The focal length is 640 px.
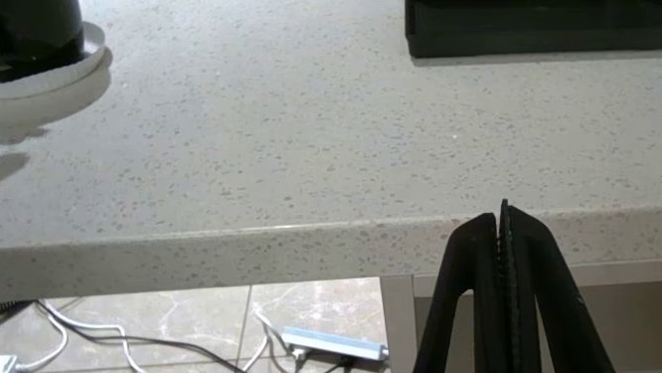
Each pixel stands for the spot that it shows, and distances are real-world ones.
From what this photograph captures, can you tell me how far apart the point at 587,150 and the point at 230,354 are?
122.6cm

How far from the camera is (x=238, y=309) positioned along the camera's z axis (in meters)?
1.554

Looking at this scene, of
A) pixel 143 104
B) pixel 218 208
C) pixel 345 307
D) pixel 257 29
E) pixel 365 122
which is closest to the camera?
pixel 218 208

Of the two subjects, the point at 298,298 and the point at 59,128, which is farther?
the point at 298,298

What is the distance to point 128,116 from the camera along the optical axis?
1.464 feet

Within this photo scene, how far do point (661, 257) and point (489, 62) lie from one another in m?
0.190

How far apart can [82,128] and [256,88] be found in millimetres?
109

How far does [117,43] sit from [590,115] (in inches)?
13.95

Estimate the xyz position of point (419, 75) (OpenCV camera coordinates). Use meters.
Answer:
(0.061, -0.075, 0.446)

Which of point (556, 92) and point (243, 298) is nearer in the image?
point (556, 92)

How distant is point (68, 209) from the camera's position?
1.214 ft

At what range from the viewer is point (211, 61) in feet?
1.621

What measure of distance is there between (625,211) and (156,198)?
24.7 centimetres

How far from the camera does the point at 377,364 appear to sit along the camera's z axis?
1.375 m

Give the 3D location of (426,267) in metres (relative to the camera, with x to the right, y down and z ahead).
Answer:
(0.050, 0.042, 0.332)

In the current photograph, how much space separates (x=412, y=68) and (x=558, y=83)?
10.1cm

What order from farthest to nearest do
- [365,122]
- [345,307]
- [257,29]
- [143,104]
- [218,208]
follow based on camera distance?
[345,307] > [257,29] > [143,104] > [365,122] > [218,208]

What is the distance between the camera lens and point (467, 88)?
0.427 metres

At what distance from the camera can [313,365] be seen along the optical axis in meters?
1.400

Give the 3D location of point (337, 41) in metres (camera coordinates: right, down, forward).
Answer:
(0.007, -0.106, 0.500)

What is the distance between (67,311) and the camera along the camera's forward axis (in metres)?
1.613

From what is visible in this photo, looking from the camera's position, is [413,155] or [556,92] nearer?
[413,155]

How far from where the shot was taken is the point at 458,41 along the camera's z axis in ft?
1.487
